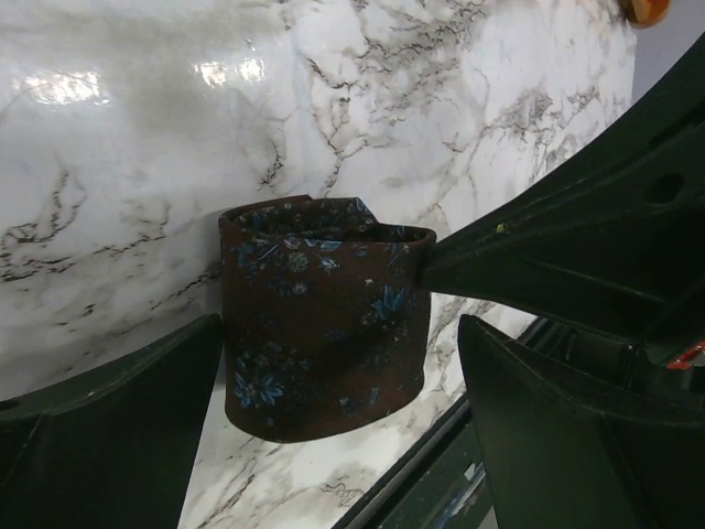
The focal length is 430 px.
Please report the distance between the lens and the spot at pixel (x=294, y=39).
17.8 centimetres
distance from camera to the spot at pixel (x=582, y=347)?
48.5 centimetres
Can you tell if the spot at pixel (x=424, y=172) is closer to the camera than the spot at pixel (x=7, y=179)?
no
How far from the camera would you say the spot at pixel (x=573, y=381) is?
8.6 centimetres
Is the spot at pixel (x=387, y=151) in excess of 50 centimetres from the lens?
no
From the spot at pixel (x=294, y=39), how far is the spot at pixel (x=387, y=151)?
7.5 centimetres
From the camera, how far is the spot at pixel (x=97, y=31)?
12.8 centimetres
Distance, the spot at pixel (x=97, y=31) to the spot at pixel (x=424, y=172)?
17.8 centimetres
